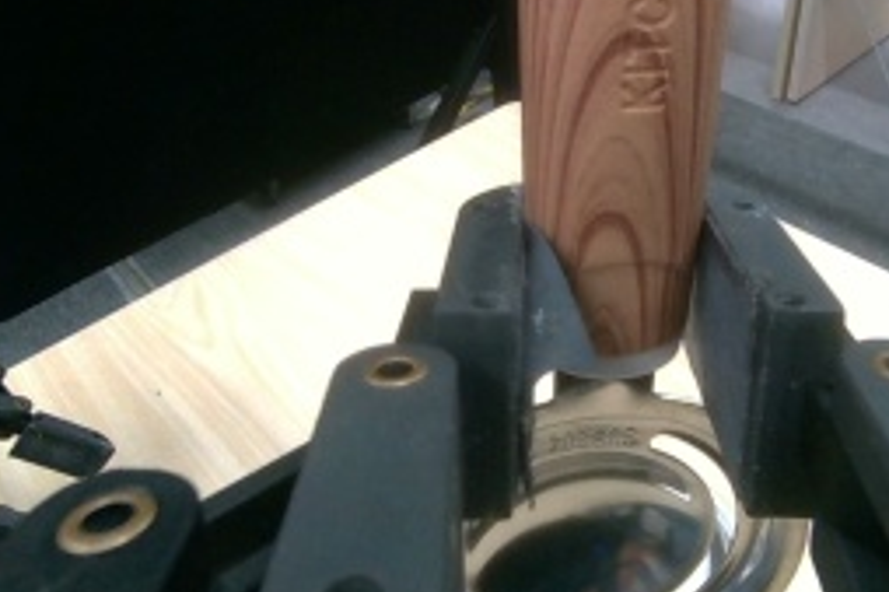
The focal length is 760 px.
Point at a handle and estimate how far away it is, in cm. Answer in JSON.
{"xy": [631, 40], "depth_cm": 8.2}
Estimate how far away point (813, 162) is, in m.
1.705
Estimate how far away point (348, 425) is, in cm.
6.2
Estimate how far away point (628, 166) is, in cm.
8.7
